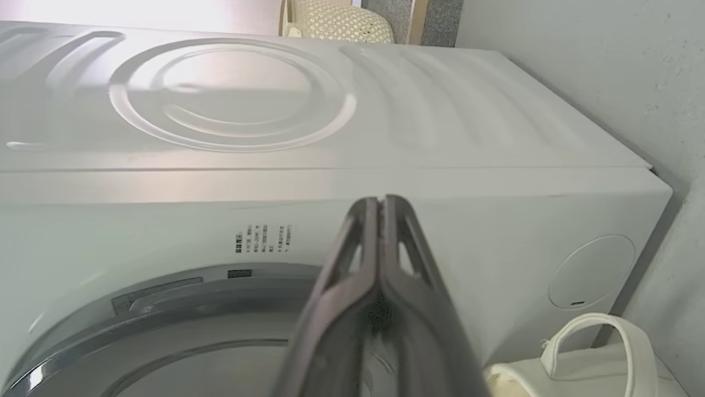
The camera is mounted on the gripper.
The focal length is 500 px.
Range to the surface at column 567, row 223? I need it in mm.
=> 518 millimetres
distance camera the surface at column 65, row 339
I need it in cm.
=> 42.1 centimetres
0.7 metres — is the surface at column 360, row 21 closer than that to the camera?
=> No
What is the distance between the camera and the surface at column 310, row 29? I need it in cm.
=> 104.3 centimetres
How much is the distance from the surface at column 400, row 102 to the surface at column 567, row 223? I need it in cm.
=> 23.8 centimetres
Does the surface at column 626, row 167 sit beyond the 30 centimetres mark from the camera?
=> Yes
